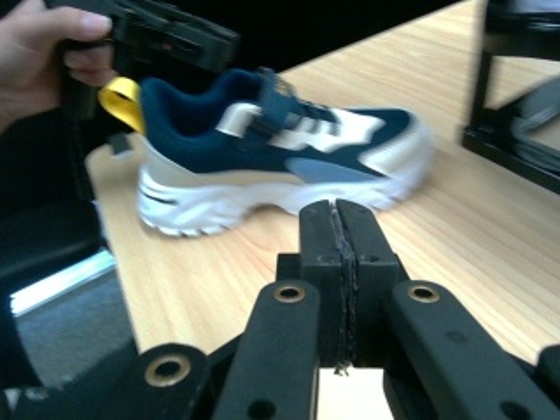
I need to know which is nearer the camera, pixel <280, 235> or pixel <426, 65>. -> pixel <280, 235>
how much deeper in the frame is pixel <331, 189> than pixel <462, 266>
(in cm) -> about 3.9 centimeters
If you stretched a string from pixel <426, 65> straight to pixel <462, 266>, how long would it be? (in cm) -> about 29.1 centimeters
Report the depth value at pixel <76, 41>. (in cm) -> about 27.8 centimeters
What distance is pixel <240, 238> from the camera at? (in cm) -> about 27.8 centimeters
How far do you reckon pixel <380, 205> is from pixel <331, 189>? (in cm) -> about 3.8 centimeters
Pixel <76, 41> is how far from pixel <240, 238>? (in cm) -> about 18.4 centimeters
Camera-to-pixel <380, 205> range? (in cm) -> about 26.8 centimeters
